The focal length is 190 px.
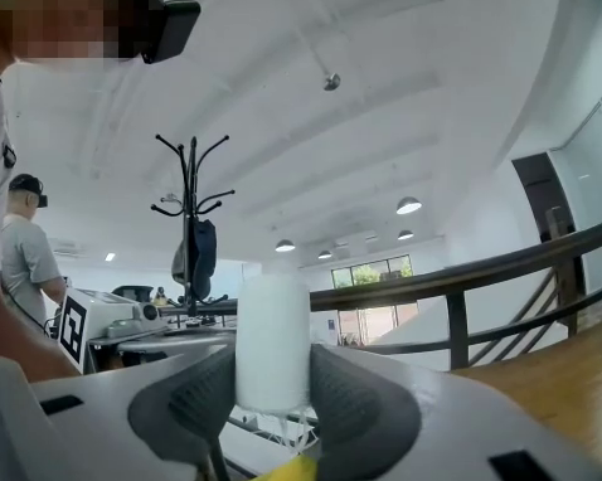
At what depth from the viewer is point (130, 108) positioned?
6.000 feet

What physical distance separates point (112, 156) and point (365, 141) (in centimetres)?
540.5

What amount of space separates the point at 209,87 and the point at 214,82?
121mm

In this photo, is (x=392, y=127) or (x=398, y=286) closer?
(x=398, y=286)

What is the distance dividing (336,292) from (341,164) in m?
4.728

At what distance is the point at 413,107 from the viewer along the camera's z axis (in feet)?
10.586

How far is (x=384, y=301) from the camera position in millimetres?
630

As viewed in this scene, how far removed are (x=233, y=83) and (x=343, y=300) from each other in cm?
328.5

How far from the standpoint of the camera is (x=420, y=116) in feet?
11.230

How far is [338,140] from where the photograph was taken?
4.005 metres

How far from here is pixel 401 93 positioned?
2.926m

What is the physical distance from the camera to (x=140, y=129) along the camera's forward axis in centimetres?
236.6

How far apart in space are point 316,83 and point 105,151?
13.042ft

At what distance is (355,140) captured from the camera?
4051 millimetres

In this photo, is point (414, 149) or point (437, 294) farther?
point (414, 149)

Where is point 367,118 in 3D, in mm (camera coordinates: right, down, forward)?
(1383, -2425, 3493)

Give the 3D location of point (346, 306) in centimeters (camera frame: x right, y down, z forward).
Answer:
(16.8, 23.4, 66.1)

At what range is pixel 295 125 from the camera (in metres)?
3.479

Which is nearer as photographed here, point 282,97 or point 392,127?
point 282,97

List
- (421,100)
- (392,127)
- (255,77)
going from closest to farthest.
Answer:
(255,77)
(421,100)
(392,127)

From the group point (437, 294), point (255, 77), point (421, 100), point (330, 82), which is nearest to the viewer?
point (437, 294)

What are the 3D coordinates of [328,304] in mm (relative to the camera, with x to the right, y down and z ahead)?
(106, 239, 704)

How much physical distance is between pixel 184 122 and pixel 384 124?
153.91 inches
